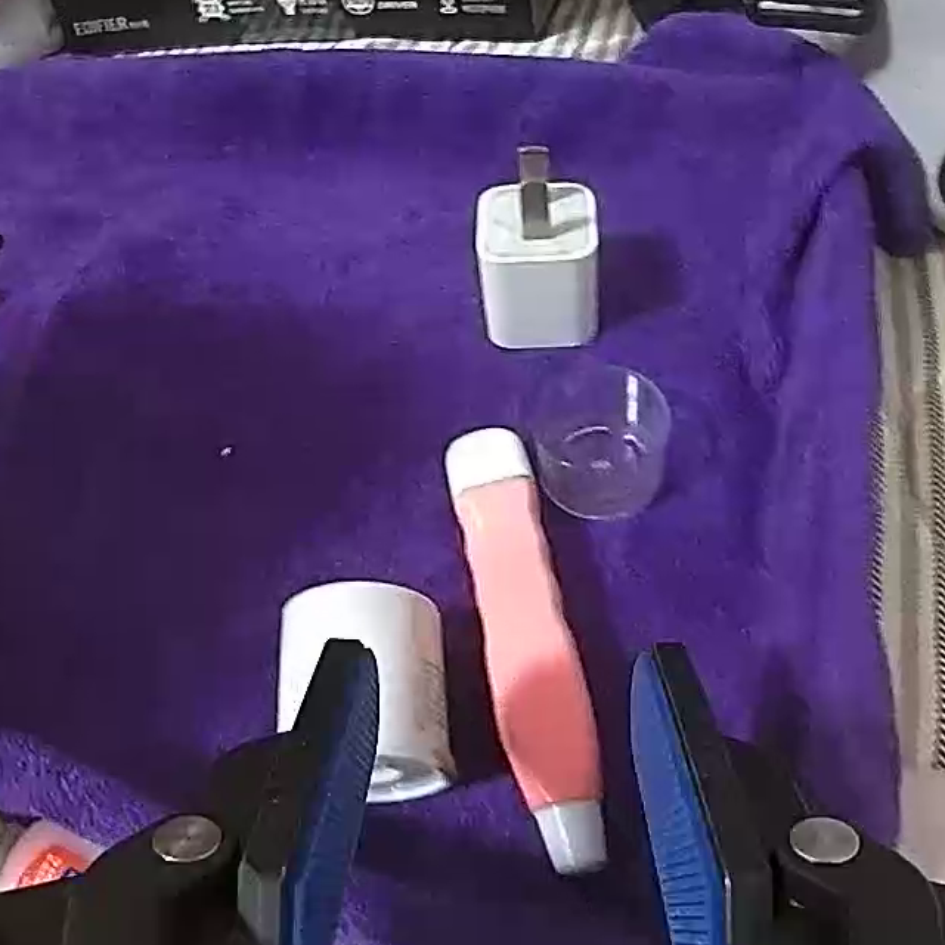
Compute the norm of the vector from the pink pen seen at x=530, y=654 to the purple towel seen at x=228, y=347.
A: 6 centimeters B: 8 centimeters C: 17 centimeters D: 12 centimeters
D
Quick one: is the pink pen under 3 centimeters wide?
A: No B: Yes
B
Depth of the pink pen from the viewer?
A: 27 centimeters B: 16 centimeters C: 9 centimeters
B
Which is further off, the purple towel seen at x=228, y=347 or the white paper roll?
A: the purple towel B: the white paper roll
A
